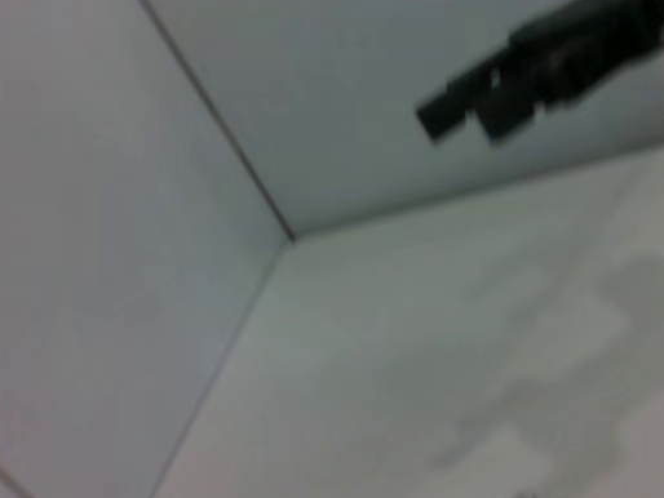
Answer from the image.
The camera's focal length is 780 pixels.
The scene depth at the spot at (78, 468) is 526 mm.
The scene depth at the spot at (558, 396) is 476 mm.
The scene depth at the spot at (517, 350) is 524 mm.
The scene depth at the spot at (443, 159) is 715 mm.
The scene depth at the spot at (632, 107) is 655 mm.
The scene depth at the spot at (333, 405) is 562 mm.
The direct distance between the spot at (632, 107) and the spot at (558, 396) works out to 297 mm.
